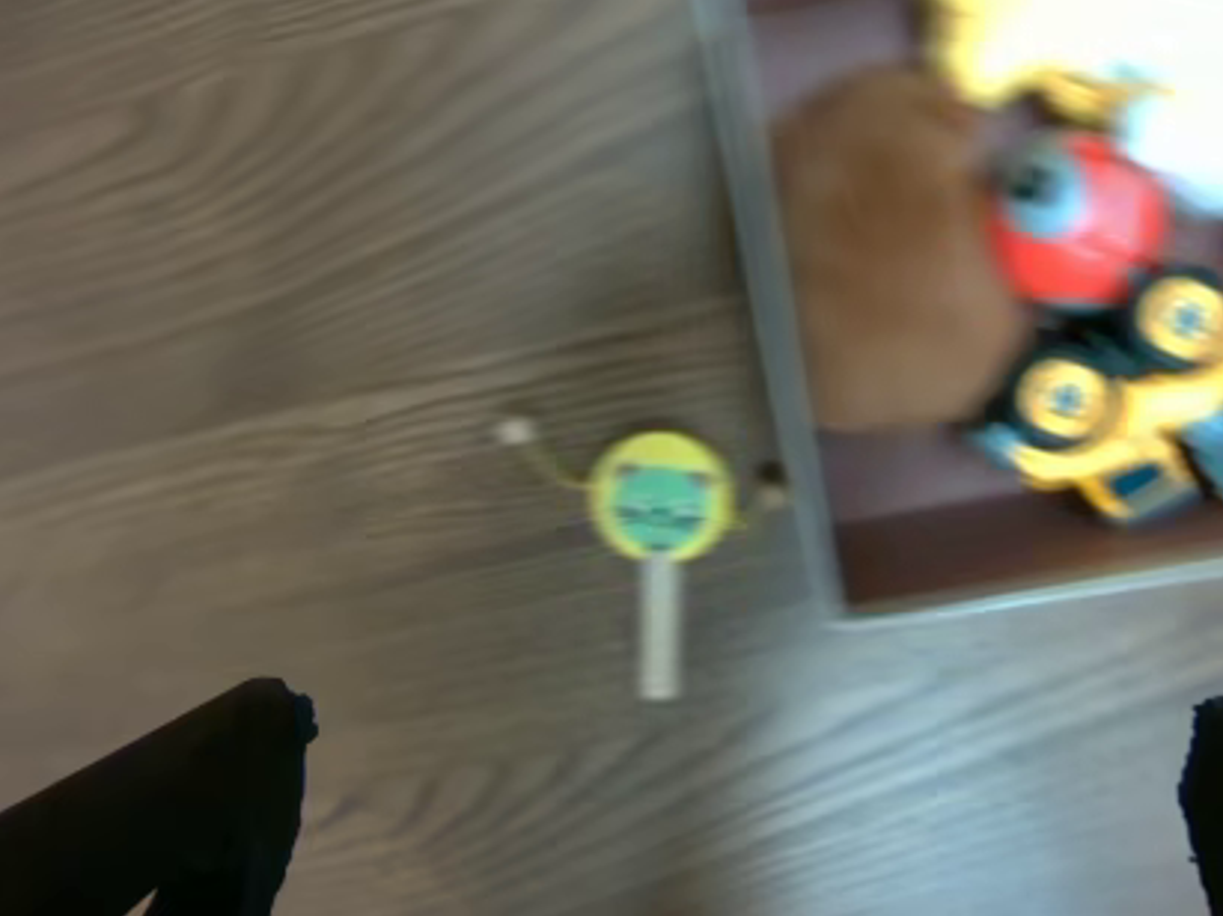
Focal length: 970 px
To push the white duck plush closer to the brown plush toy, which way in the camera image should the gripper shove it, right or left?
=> left
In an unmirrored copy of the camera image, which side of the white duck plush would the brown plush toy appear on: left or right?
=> left
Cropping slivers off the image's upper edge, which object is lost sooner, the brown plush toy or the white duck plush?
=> the white duck plush
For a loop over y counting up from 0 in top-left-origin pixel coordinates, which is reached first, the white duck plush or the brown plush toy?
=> the white duck plush
